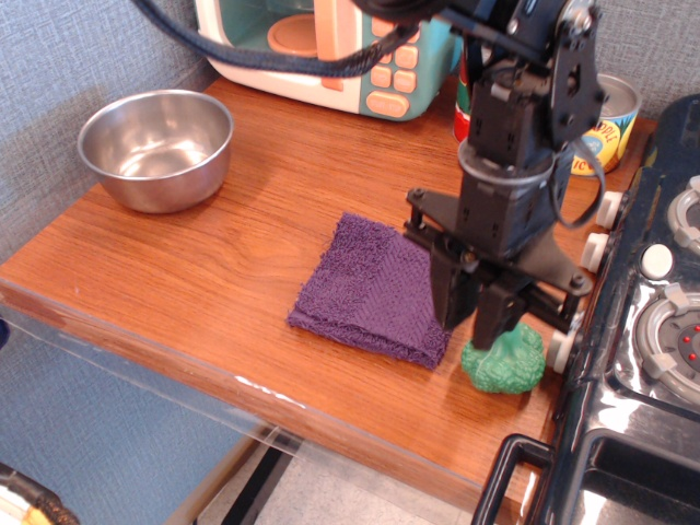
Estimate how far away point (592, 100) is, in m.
0.26
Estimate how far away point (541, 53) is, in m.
0.23
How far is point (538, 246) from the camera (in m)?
0.31
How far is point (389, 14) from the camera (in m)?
0.18
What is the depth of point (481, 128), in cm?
27.2
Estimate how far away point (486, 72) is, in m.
0.27
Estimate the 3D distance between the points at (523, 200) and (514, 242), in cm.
2.3
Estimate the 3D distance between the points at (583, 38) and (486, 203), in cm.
8.0
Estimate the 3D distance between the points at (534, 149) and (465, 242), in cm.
6.0
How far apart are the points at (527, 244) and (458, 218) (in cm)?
3.4
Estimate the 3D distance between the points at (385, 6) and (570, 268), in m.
0.16
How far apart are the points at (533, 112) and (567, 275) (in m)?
0.08
